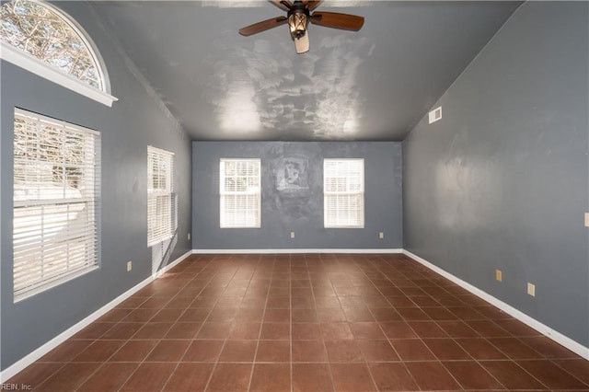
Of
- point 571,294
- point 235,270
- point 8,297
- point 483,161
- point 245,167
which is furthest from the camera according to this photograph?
point 245,167

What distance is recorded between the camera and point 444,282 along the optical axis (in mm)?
3631

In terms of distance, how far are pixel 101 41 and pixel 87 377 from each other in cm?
309

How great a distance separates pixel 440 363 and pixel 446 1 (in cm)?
327

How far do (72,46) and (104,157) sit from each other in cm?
106

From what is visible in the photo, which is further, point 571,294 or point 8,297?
point 571,294

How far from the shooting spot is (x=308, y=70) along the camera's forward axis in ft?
10.8

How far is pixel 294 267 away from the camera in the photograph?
173 inches

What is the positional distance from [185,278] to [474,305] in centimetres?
381

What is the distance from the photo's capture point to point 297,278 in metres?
3.84

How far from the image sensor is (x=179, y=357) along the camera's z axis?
6.62 ft

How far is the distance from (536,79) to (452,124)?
4.13 feet

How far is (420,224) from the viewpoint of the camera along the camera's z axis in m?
4.65

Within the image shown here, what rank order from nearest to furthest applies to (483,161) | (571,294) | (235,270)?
(571,294), (483,161), (235,270)

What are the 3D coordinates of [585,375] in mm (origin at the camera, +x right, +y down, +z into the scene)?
(2058, 1271, 1802)

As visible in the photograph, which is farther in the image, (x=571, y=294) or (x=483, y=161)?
(x=483, y=161)

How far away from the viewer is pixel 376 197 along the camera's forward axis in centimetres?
539

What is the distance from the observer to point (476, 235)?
10.5 ft

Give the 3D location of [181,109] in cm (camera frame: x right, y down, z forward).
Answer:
(-183, -140, 414)

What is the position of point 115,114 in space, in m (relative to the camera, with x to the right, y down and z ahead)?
(-2.04, -0.93, 2.90)

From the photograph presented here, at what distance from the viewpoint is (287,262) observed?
15.3 feet

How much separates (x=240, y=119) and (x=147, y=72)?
1.53 meters

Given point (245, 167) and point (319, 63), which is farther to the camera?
point (245, 167)
